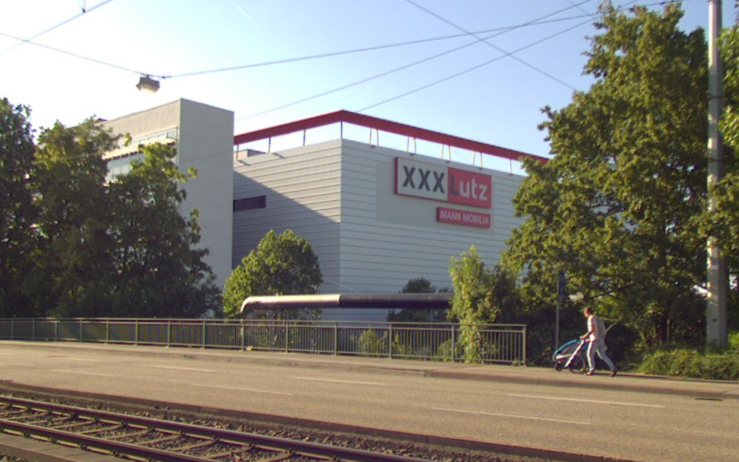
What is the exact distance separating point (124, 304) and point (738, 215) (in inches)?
1241

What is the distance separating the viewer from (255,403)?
1446cm

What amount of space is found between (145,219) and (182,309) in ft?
19.2

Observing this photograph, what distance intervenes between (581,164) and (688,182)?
3.13m

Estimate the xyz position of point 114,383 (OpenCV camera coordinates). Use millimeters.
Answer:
(-6327, 3674, 18303)

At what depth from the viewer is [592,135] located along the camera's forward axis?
999 inches

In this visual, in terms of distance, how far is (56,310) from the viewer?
49.3 metres

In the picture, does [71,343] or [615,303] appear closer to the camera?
[615,303]

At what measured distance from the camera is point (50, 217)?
47.5m

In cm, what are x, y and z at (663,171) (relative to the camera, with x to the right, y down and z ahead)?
(872, -170, 2405)

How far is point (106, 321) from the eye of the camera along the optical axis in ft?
133

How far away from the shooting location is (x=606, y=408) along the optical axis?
573 inches

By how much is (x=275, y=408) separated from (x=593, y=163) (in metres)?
16.0

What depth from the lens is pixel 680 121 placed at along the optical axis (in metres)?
24.3

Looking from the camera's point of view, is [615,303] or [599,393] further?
[615,303]

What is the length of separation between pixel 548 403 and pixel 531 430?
4.68 m

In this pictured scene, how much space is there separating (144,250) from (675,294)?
1446 inches

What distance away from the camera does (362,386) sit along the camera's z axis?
1907 centimetres

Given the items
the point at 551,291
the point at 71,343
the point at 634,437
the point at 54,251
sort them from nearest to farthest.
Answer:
1. the point at 634,437
2. the point at 551,291
3. the point at 71,343
4. the point at 54,251

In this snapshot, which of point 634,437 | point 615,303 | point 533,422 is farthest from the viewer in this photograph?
point 615,303

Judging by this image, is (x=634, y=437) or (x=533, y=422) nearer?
(x=634, y=437)

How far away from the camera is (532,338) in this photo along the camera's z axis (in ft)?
78.1

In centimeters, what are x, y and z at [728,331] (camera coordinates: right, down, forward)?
(945, 264, 2108)
